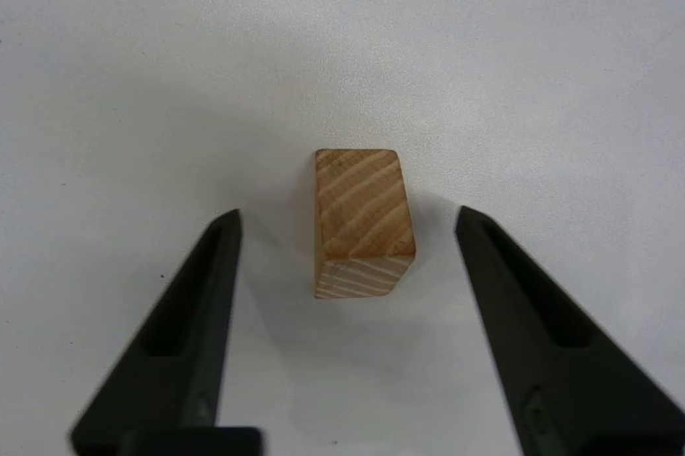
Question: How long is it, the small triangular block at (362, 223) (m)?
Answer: ~0.046m.

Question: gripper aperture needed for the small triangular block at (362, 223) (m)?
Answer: ~0.027m.

